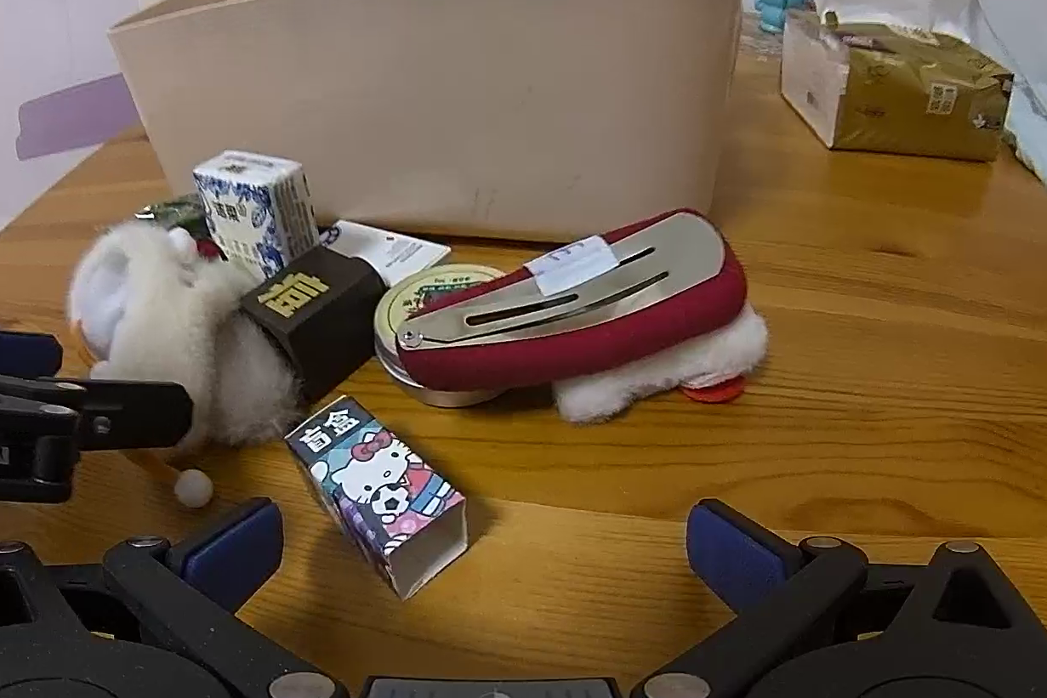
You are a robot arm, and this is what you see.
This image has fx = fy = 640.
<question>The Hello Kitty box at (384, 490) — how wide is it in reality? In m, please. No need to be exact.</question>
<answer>0.03 m.</answer>
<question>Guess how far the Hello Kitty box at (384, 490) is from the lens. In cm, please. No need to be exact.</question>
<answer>15 cm.</answer>
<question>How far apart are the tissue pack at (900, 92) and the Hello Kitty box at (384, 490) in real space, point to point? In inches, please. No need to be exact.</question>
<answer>14 in.</answer>
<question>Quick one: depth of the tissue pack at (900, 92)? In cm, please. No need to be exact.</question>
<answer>29 cm.</answer>
